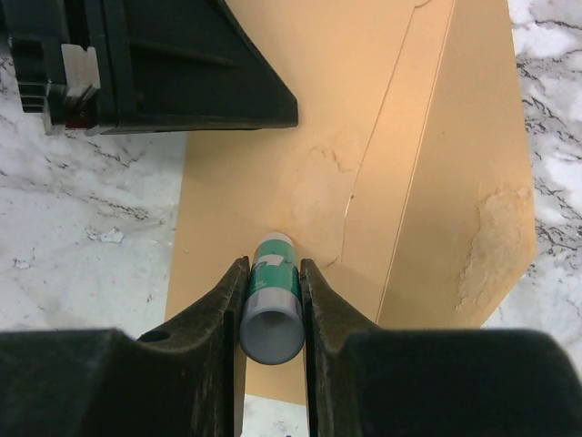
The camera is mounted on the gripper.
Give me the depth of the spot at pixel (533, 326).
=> 18.2 centimeters
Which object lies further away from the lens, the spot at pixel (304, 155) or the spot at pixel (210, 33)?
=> the spot at pixel (304, 155)
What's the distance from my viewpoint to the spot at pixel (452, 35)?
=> 16.0 centimeters
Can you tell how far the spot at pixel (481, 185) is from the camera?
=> 15.9 centimeters
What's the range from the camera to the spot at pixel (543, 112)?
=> 16.4 centimeters
